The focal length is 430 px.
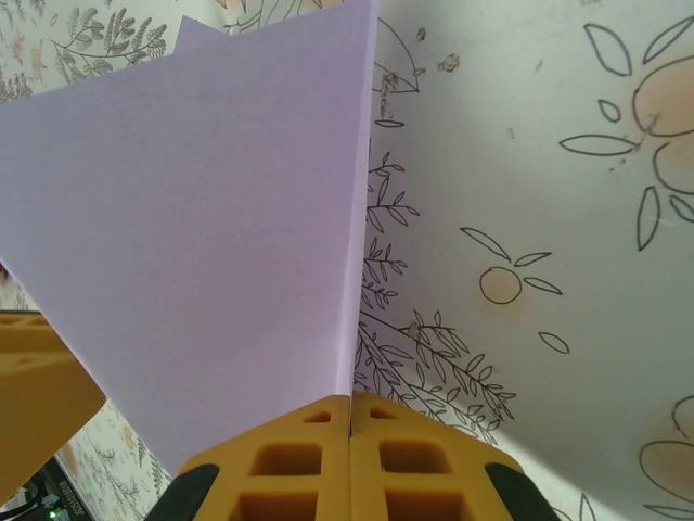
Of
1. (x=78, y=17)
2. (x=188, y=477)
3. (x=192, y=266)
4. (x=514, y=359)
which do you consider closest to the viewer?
(x=188, y=477)

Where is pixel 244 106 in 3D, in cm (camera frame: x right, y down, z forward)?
(-2.5, -3.6, 10.1)

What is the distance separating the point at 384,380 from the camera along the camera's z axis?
0.112 metres

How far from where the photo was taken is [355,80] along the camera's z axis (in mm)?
97

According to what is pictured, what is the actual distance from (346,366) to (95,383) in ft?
0.225

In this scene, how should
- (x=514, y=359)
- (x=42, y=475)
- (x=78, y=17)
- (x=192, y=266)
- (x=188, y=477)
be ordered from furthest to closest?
(x=42, y=475) > (x=78, y=17) > (x=192, y=266) > (x=514, y=359) > (x=188, y=477)

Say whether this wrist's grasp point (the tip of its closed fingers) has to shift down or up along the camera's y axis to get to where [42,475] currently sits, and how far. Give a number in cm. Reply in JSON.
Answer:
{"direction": "down", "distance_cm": 16.7}

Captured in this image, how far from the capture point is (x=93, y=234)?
0.107 meters

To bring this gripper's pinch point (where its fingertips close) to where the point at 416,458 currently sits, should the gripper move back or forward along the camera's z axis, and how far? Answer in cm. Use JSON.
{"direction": "back", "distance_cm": 2.0}

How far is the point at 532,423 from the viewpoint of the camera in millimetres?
88

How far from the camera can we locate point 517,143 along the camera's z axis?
7.9 cm

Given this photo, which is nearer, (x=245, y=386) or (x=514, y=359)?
(x=514, y=359)

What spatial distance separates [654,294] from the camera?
70 mm

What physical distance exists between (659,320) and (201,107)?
104 mm

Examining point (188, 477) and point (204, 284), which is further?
point (204, 284)

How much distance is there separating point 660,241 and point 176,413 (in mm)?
120

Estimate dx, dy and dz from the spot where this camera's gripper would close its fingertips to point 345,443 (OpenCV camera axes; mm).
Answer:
(-1, -4, -24)

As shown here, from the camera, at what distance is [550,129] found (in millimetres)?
75

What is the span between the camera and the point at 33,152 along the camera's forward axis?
0.342 feet

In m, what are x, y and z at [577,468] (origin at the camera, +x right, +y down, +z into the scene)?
(0.045, 0.041, 0.084)

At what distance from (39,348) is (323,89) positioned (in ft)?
0.399

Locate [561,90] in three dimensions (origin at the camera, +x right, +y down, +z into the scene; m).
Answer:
(0.036, -0.029, 0.073)

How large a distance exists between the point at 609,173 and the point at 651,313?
0.080 ft

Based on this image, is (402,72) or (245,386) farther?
(245,386)

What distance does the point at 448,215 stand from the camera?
9.1cm

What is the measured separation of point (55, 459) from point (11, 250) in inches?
15.73

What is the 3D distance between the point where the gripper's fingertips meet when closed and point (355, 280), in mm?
31
